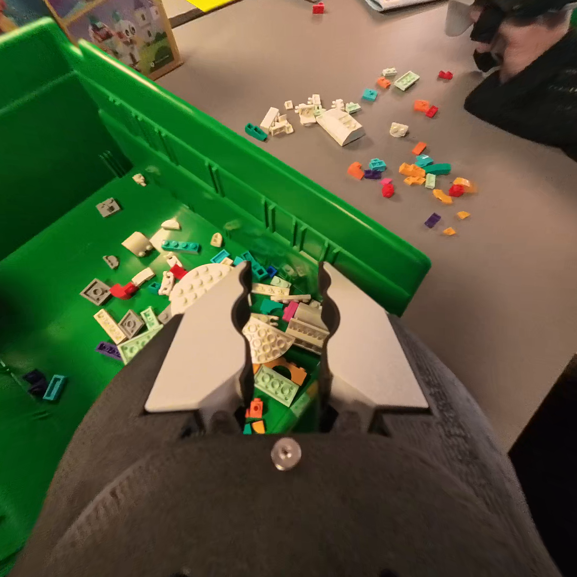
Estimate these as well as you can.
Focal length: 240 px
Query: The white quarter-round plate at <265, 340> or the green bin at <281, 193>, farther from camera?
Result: white quarter-round plate
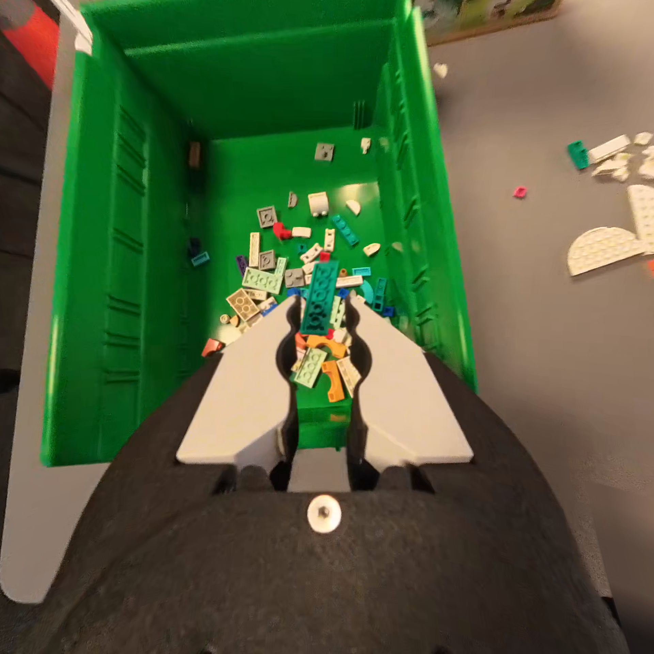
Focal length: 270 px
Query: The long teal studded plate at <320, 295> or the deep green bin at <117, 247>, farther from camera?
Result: deep green bin
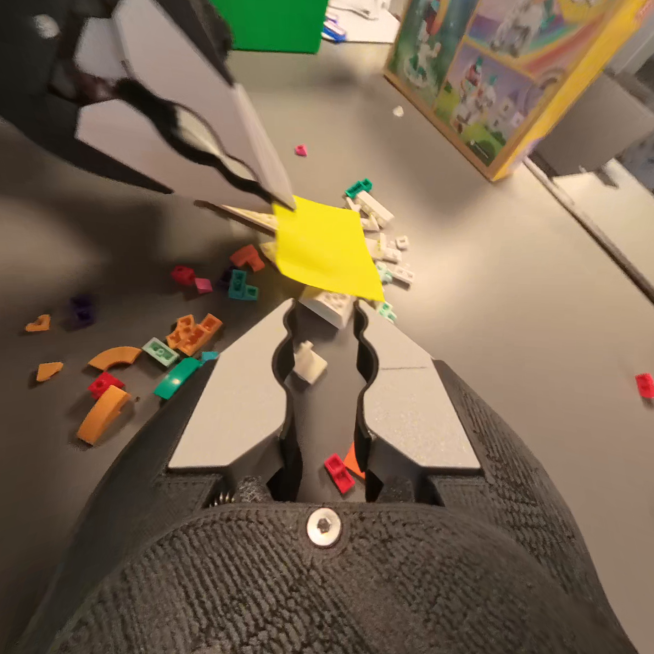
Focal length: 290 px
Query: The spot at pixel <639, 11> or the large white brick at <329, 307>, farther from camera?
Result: spot at pixel <639, 11>
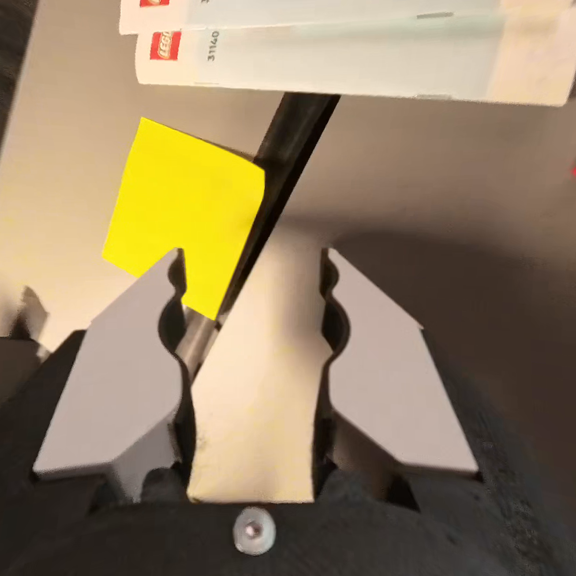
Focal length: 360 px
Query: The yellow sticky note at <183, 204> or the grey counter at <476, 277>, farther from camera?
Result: yellow sticky note
